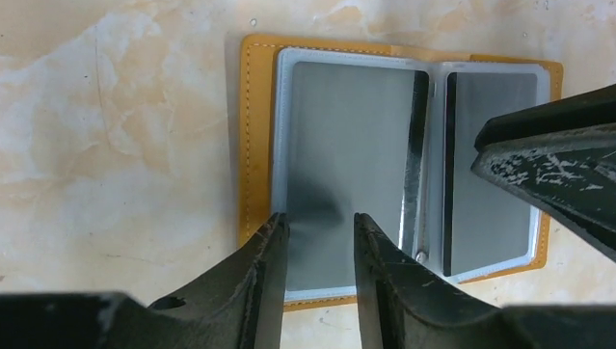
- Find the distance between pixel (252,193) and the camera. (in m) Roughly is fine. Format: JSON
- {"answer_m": 0.15}
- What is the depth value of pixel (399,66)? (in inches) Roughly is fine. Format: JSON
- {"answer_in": 6}
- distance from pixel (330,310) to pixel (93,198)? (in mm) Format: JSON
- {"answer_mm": 100}
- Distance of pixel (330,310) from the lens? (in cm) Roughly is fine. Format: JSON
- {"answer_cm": 17}
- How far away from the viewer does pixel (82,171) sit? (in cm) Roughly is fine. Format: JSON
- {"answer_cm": 13}
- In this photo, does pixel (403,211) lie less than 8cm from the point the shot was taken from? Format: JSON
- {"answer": false}
